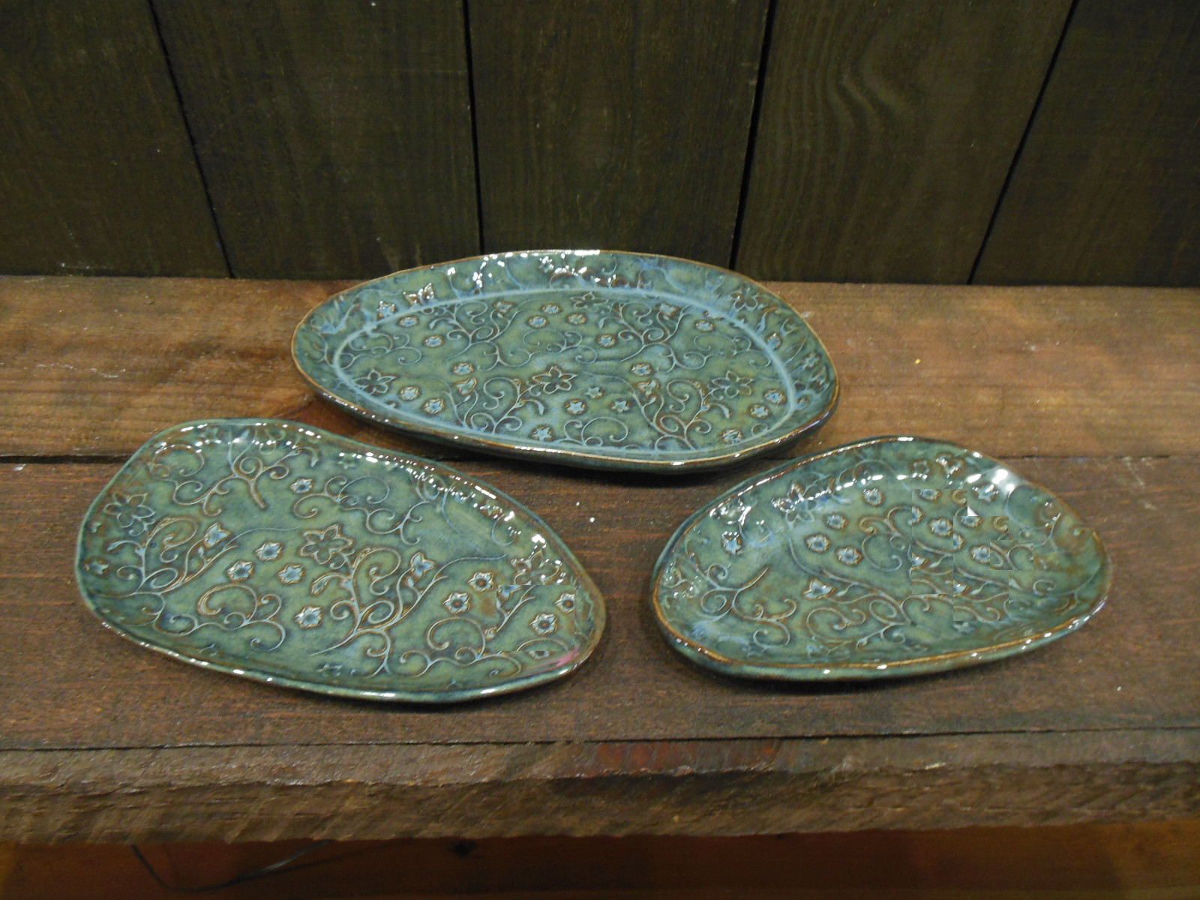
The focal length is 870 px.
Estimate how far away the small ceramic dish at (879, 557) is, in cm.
34.9
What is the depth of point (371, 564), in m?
0.332
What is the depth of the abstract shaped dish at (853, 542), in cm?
34.9
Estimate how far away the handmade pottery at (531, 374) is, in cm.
44.7
